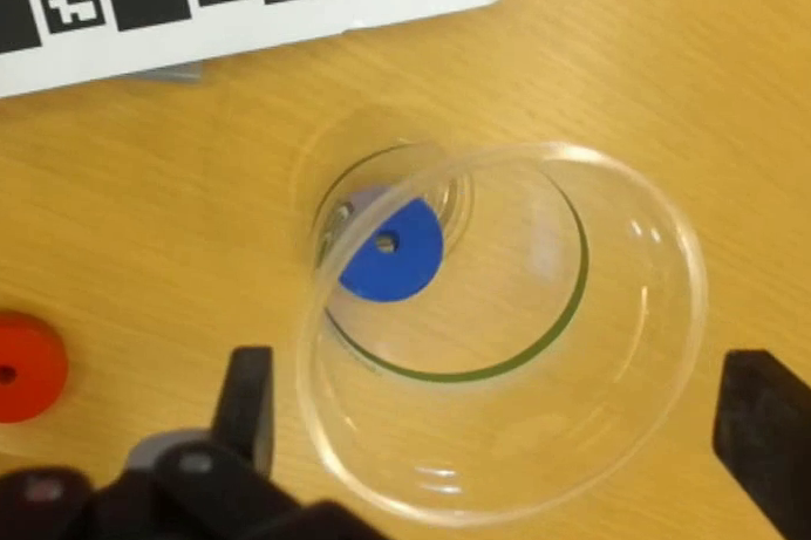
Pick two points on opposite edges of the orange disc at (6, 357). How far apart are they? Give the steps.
Real size ≈ 3.6 cm
Endpoints: (6, 313), (6, 422)
Size in pixels = 422 - 313 = 109 px
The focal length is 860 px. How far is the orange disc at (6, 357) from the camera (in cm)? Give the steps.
Depth = focal length · real size / size in pixels = 860 · 3.6 / 109 = 28.4 cm
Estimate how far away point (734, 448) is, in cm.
15.5
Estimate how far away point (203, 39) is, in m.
0.235
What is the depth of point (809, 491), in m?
0.131
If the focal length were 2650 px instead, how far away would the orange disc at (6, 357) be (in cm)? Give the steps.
Depth = focal length · real size / size in pixels = 2650 · 3.6 / 109 = 87.5 cm
